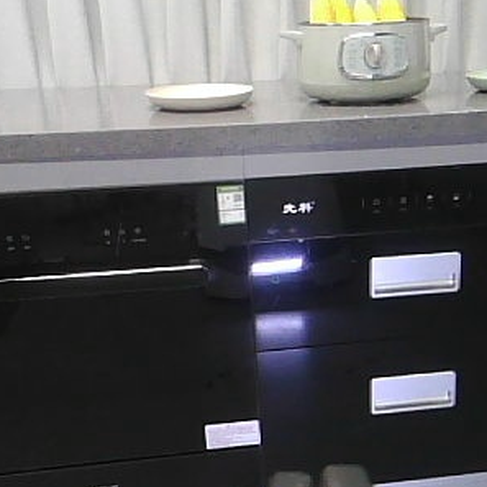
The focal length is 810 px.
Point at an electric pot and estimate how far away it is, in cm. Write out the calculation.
Position in the image: (353, 63)
Opposite edges: (298, 64), (428, 58)
Apparent size = √((428 − 298)² + (64 − 58)²) = 130 px
True size ≈ 23.0 cm
Depth = focal length × true size ÷ apparent size = 810 × 23.0 ÷ 130 = 143.3 cm
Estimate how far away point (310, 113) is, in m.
1.370
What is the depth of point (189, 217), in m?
1.349
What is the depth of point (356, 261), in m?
1.428
